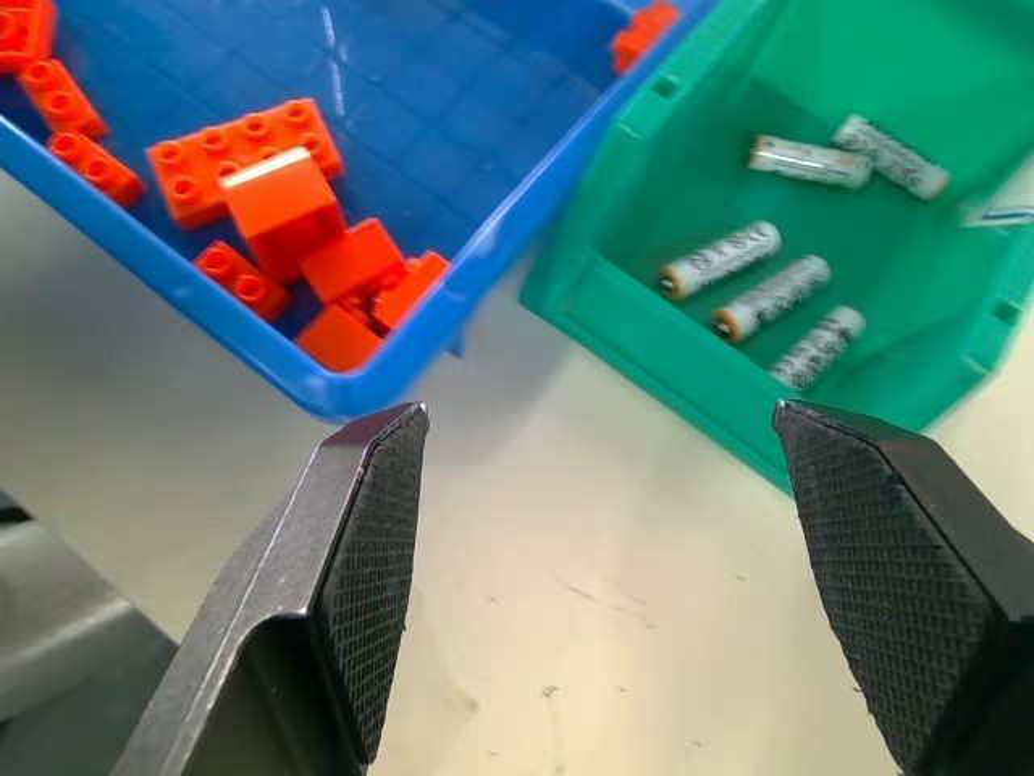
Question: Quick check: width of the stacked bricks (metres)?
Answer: 0.032 m

